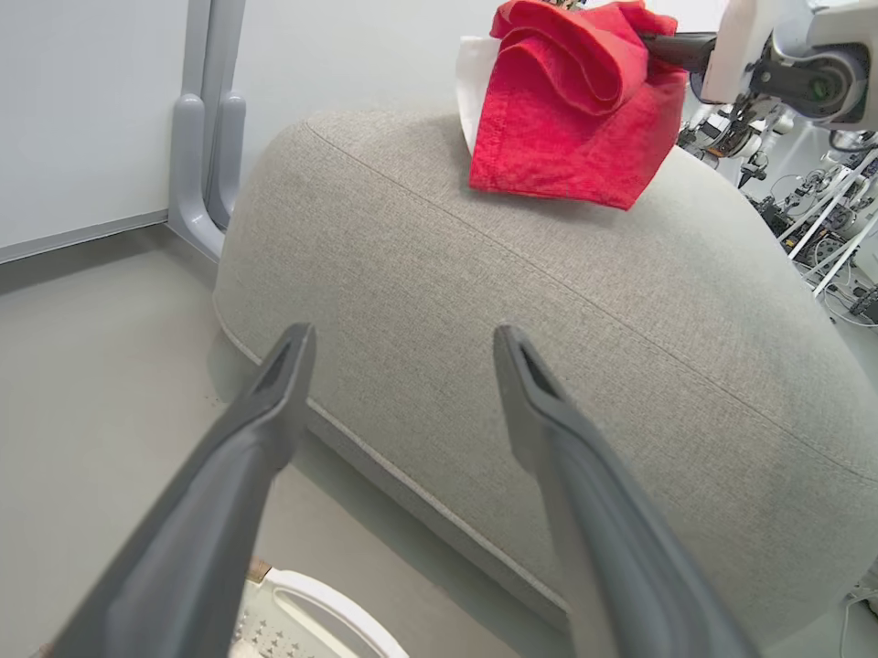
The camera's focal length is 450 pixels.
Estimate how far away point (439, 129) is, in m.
0.371
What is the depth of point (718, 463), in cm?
26.6
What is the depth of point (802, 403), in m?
0.268
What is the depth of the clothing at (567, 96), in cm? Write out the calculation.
Real span: about 13.8 cm
Endpoints: (488, 86), (682, 111)
Span in pixels = sqrt((682 - 488)^2 + (111 - 86)^2) = 196 px
Distance = focal length * real span / span in pixels = 450 * 13.8 / 196 = 31.7 cm
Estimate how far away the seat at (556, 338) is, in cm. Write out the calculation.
Real span: about 50.9 cm
Endpoints: (290, 126), (856, 577)
Span in pixels = sqrt((856 - 290)^2 + (577 - 126)^2) = 724 px
Distance = focal length * real span / span in pixels = 450 * 50.9 / 724 = 31.6 cm
